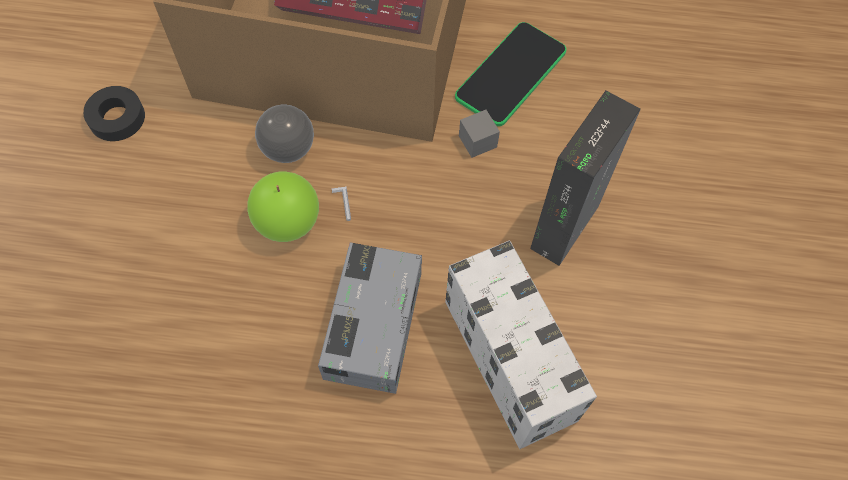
1. Depth to the cube near column 479, row 133, please. Measure in cm. Tell me briefly.
Its depth is about 95.7 cm.
2. How far does the camera sit from the box near column 371, row 318? Measure in cm. Tell me briefly.
Depth: 83.9 cm.
3. How far is pixel column 736, row 29 from where the picture was taken? Measure in cm. Tell me briefly.
Maybe 107.2 cm.
4. What's the range from the camera to the ball near column 284, row 133? Measure in cm. Tell me briefly.
It's 92.1 cm away.
5. Where along the depth axis is pixel column 530, row 258, counting from the camera? Measure in cm. Tell me briefly.
The depth is 92.6 cm.
